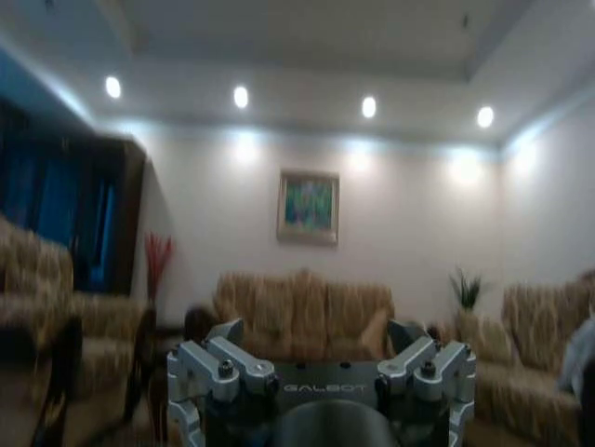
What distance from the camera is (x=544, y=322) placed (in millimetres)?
2228

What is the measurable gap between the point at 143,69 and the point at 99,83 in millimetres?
729

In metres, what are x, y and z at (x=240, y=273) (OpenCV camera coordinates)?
(-0.764, 0.433, 3.835)

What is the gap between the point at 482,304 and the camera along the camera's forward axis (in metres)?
3.82

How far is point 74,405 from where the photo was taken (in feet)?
5.42

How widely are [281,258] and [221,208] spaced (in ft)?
3.04

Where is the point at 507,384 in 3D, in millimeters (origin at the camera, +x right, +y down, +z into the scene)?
(1219, 691, 1762)

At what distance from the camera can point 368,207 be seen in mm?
3994

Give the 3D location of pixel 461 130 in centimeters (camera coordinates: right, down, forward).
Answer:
(214.9, -96.7, 400.2)

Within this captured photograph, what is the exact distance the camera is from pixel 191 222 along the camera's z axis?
391.3 centimetres

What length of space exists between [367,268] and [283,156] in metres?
1.57

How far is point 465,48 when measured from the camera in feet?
9.57

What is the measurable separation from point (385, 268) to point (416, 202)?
79.9cm

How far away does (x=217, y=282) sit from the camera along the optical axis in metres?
3.81

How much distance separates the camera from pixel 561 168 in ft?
10.25

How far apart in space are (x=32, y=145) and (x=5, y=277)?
2.42 metres

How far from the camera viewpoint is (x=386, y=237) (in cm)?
393.4

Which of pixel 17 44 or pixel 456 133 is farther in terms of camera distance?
pixel 456 133

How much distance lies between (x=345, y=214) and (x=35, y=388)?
3236 millimetres
